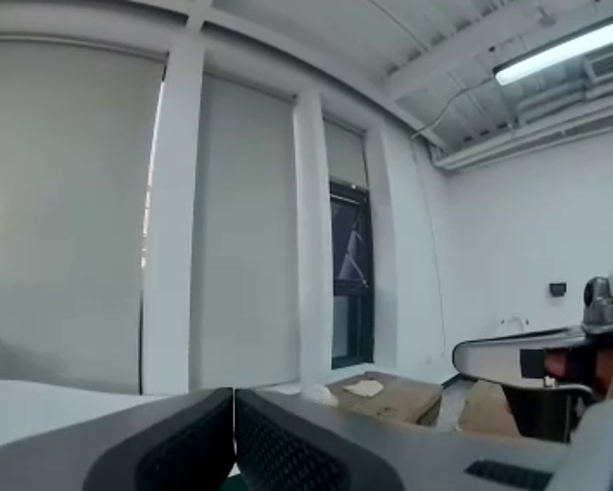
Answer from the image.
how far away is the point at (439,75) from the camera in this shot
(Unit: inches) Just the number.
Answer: 75.2
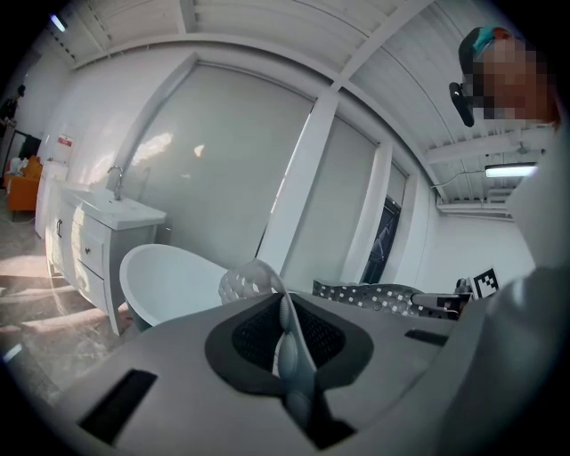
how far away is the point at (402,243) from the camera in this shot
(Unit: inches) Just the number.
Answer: 61.6
